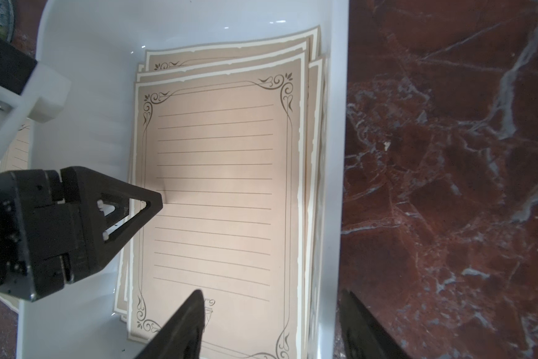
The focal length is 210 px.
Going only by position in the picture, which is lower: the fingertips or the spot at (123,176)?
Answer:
the fingertips
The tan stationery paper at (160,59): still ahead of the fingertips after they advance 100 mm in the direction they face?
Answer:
yes
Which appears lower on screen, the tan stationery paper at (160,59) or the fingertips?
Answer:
the fingertips
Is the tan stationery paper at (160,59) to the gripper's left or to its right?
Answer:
left
